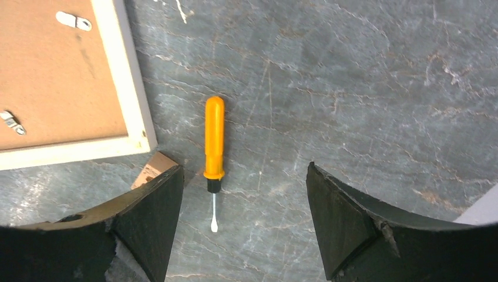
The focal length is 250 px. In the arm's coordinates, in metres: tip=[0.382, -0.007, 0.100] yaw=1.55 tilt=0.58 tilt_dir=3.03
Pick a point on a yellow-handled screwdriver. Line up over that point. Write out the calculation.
Yellow-handled screwdriver: pixel (215, 105)
Where the gripper would land: (239, 130)
Gap right in the picture ~ -0.021 m
Gap up in the picture ~ 0.026 m
Picture right, in the arm's axes = (cos(yaw), sin(yaw)) = (cos(1.55), sin(1.55)) = (0.021, 1.000)
Picture up, in the arm's axes = (-sin(yaw), cos(yaw)) = (-1.000, 0.021)
Move = gap right * picture right + gap up * picture up = -0.021 * (0.021, 1.000) + 0.026 * (-1.000, 0.021) = (-0.026, -0.020) m
New position = tip + move = (0.382, -0.007) + (-0.026, -0.020) = (0.356, -0.027) m
Length of the move = sqrt((-0.026)**2 + (-0.020)**2) = 0.033 m
Lined up already (within 0.02 m)? 0.033 >= 0.02, so no
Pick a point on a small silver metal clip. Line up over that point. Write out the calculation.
Small silver metal clip: pixel (21, 131)
Where the gripper would land: (239, 130)
Gap right in the picture ~ -0.189 m
Gap up in the picture ~ 0.004 m
Picture right, in the arm's axes = (cos(yaw), sin(yaw)) = (cos(1.55), sin(1.55)) = (0.021, 1.000)
Picture up, in the arm's axes = (-sin(yaw), cos(yaw)) = (-1.000, 0.021)
Move = gap right * picture right + gap up * picture up = -0.189 * (0.021, 1.000) + 0.004 * (-1.000, 0.021) = (-0.008, -0.189) m
New position = tip + move = (0.382, -0.007) + (-0.008, -0.189) = (0.374, -0.196) m
Length of the move = sqrt((-0.008)**2 + (-0.189)**2) = 0.189 m
Lined up already (within 0.02 m)? 0.189 >= 0.02, so no
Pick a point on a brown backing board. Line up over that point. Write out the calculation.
Brown backing board: pixel (57, 90)
Where the gripper would land: (239, 130)
Gap right in the picture ~ -0.151 m
Gap up in the picture ~ 0.039 m
Picture right, in the arm's axes = (cos(yaw), sin(yaw)) = (cos(1.55), sin(1.55)) = (0.021, 1.000)
Picture up, in the arm's axes = (-sin(yaw), cos(yaw)) = (-1.000, 0.021)
Move = gap right * picture right + gap up * picture up = -0.151 * (0.021, 1.000) + 0.039 * (-1.000, 0.021) = (-0.042, -0.150) m
New position = tip + move = (0.382, -0.007) + (-0.042, -0.150) = (0.340, -0.157) m
Length of the move = sqrt((-0.042)**2 + (-0.150)**2) = 0.156 m
Lined up already (within 0.02 m)? 0.156 >= 0.02, so no
